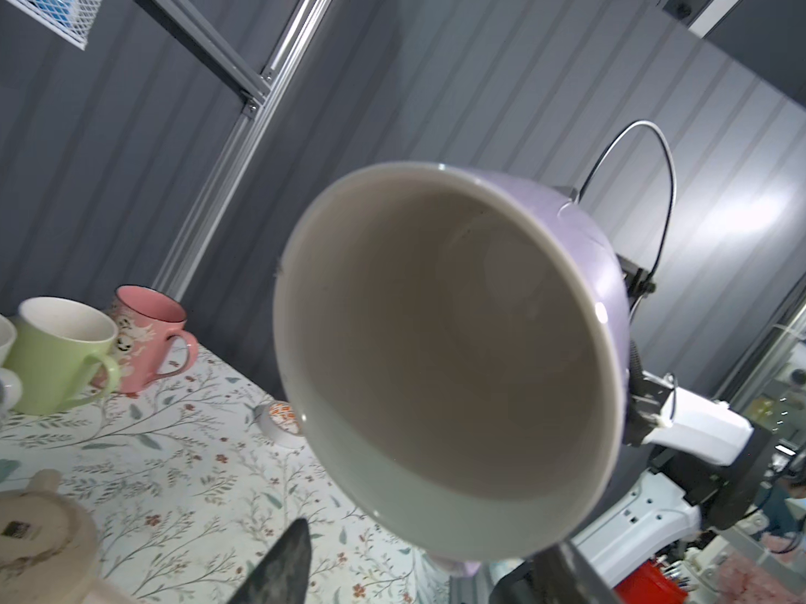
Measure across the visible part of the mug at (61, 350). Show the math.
Actual size ≈ 12.0 cm
Edges: (58, 298), (65, 409)
Apparent size = sqrt((65 - 58)^2 + (409 - 298)^2) = 111 px
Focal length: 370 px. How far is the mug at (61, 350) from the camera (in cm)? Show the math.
Distance = focal length * actual size / apparent size = 370 * 12.0 / 111 = 40.0 cm
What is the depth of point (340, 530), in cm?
53.8
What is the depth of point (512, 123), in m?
0.673
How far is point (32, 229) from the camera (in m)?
0.488
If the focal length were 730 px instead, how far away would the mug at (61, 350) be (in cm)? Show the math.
Distance = focal length * actual size / apparent size = 730 * 12.0 / 111 = 78.9 cm
